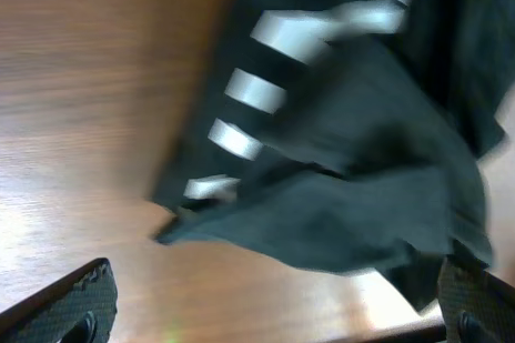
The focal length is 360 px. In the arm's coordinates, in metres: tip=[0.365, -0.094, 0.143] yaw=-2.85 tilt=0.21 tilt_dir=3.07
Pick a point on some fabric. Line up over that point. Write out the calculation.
Fabric: at (383, 40)
Spot straight below the gripper: (231, 81)
Error right in the image ≈ 0.096 m
Error up in the image ≈ 0.021 m
Image right, in the arm's axes = (cos(yaw), sin(yaw)) = (cos(-2.85), sin(-2.85)) = (-0.958, -0.287)
Image up, in the arm's axes = (-sin(yaw), cos(yaw)) = (0.287, -0.958)
Move = error right × image right + error up × image up = 0.096 × (-0.958, -0.287) + 0.021 × (0.287, -0.958) = (-0.086, -0.048) m
Goal = tip + move = (0.365, -0.094) + (-0.086, -0.048) = (0.279, -0.142) m
Distance to move = √((-0.086)² + (-0.048)²) = 0.098 m
Lined up already (within 0.02 m)? 0.098 ≥ 0.02, so no
